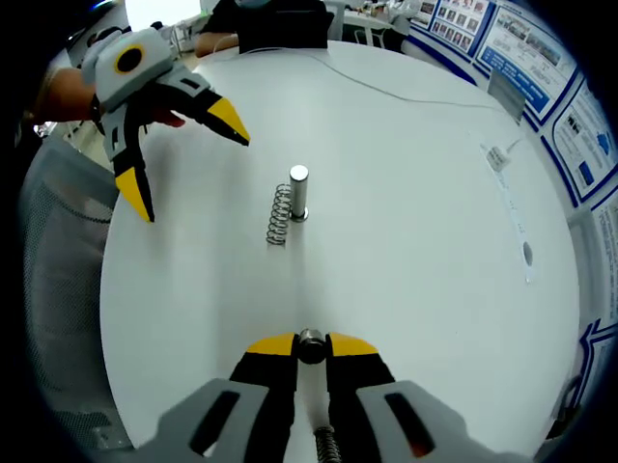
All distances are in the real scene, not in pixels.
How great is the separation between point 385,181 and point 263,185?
12.3 cm

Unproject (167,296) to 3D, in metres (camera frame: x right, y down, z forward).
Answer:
(-0.126, 0.051, 0.140)

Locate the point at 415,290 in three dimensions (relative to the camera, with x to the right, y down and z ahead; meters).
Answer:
(0.090, 0.046, 0.157)

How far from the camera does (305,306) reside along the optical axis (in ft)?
0.487

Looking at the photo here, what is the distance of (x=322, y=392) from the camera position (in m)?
0.124

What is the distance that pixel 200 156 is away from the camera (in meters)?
0.193

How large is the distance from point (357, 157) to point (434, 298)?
0.162m

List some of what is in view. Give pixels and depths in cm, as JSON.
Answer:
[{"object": "table", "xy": [190, 175], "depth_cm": 18.4}]

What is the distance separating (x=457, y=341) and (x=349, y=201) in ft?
0.580

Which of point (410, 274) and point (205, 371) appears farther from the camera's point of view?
point (410, 274)

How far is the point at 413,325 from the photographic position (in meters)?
0.147

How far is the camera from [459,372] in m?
0.129

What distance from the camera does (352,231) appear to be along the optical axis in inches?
6.80

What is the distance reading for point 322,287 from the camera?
6.07 inches

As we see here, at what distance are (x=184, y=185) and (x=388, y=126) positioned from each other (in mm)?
260

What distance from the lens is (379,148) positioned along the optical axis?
0.698 feet

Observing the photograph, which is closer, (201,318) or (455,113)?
(201,318)

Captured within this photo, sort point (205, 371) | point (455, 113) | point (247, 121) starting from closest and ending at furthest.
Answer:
point (205, 371), point (247, 121), point (455, 113)
